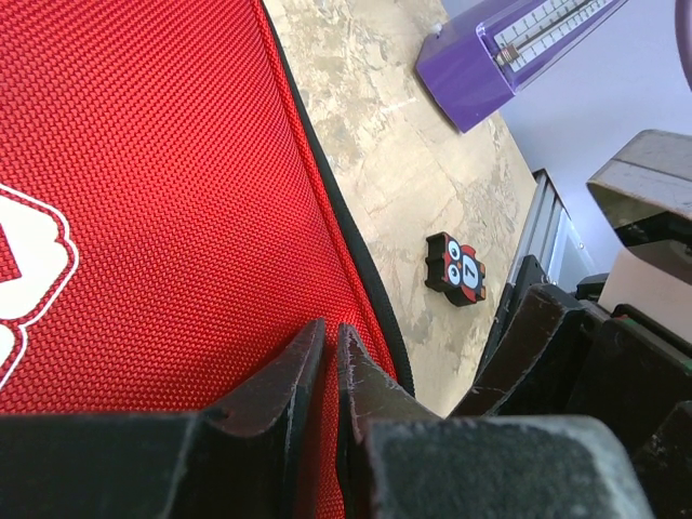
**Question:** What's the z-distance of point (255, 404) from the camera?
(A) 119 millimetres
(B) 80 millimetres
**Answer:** B

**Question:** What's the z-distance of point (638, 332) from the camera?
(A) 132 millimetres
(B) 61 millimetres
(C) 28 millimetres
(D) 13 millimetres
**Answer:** A

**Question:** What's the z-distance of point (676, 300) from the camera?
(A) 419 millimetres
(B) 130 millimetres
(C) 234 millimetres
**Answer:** B

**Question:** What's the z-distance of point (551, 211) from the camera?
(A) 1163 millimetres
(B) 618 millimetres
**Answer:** B

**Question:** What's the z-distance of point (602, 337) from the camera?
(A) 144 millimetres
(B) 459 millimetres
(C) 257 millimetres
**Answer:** A

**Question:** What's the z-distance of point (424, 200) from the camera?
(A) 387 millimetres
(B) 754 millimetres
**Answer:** A

